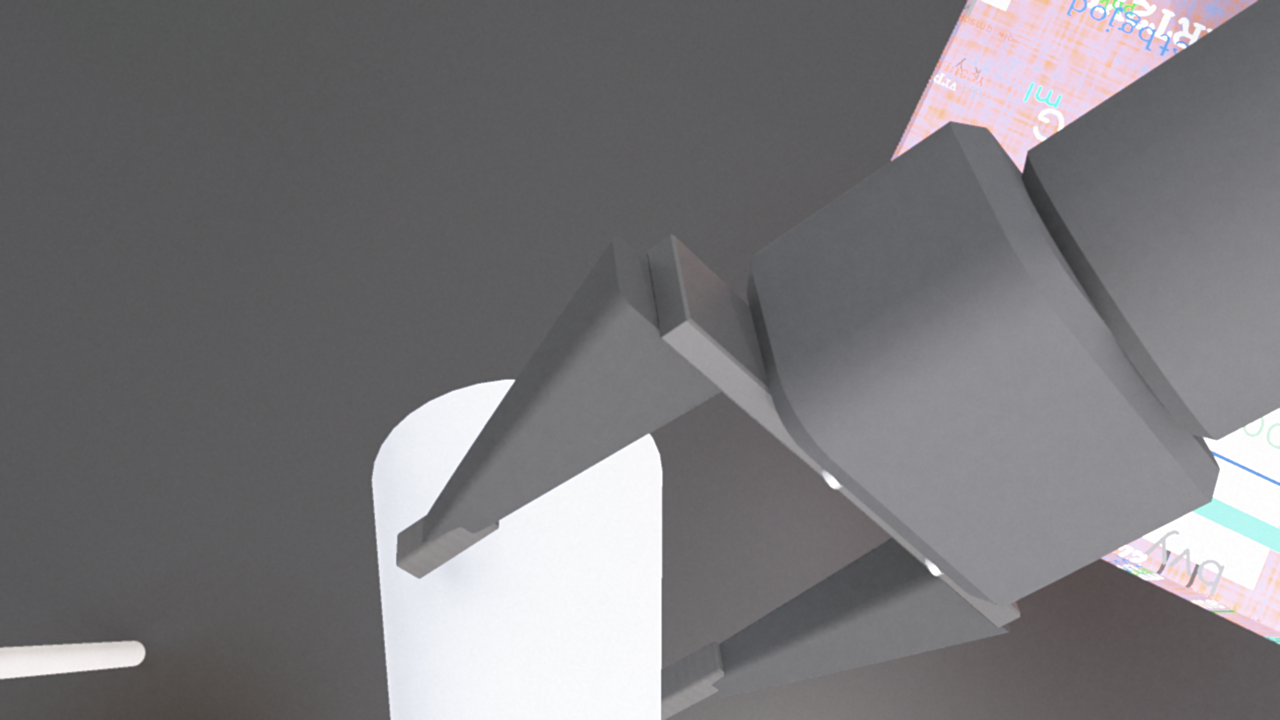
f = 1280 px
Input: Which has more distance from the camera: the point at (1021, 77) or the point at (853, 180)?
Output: the point at (853, 180)
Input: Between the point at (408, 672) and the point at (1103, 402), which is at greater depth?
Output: the point at (408, 672)
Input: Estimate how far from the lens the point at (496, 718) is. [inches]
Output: 9.0 inches
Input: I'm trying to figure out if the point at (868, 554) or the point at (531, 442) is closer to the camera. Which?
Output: the point at (531, 442)
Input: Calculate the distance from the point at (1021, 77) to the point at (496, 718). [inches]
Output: 19.0 inches
